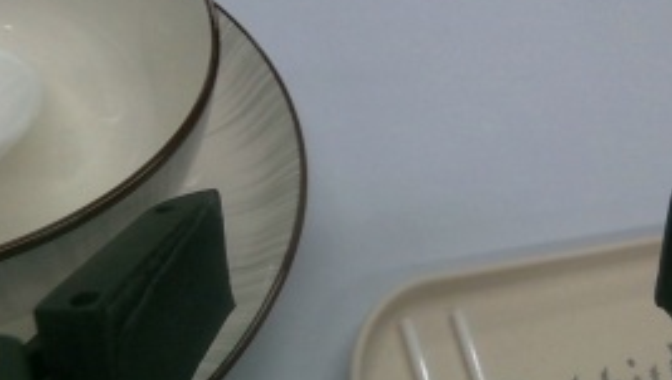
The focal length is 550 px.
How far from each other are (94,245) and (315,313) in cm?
9.8

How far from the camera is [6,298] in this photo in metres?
0.102

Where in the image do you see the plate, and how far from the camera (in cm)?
(252, 152), 17.5 cm

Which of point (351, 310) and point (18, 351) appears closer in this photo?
point (18, 351)

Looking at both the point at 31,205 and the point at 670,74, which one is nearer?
the point at 31,205

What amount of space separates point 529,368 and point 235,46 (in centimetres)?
14.5

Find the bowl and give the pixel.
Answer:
[46, 46]

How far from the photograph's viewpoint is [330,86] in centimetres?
23.0

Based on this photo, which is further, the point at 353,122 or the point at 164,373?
the point at 353,122

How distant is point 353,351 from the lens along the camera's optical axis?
154 mm

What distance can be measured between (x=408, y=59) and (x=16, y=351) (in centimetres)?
21.5

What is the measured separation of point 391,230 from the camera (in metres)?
0.198

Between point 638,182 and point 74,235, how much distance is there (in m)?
0.240

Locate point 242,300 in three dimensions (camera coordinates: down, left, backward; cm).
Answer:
(2.8, 2.3, -14.2)

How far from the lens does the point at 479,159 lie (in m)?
0.228

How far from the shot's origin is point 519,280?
0.623 ft

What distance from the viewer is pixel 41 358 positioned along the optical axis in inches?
2.60

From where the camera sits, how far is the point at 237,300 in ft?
0.472

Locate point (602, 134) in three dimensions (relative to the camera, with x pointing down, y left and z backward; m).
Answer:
(-0.027, -0.131, -0.257)
